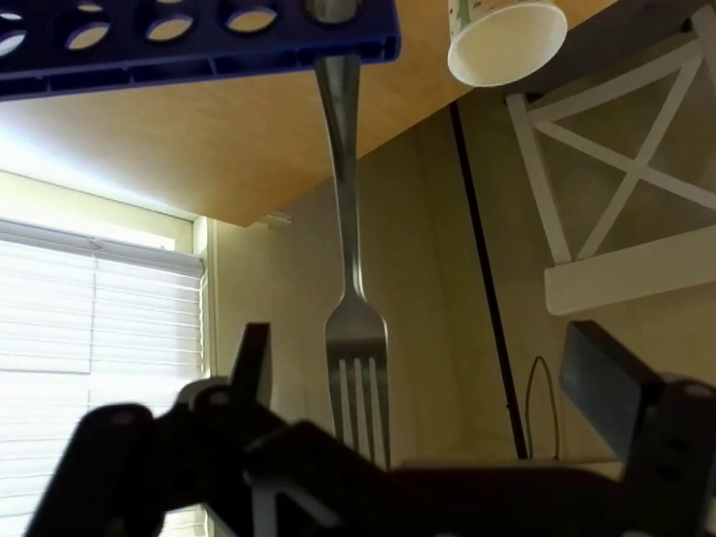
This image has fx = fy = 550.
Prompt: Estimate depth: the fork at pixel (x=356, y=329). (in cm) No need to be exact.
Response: 23 cm

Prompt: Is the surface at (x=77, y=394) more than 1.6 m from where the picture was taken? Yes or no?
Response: no

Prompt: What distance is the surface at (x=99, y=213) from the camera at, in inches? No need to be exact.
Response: 32 in

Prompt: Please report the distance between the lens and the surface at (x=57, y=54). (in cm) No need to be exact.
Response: 21 cm

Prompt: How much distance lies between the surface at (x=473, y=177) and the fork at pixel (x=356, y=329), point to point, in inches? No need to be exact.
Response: 45 in

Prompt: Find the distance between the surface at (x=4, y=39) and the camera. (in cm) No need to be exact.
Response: 22 cm

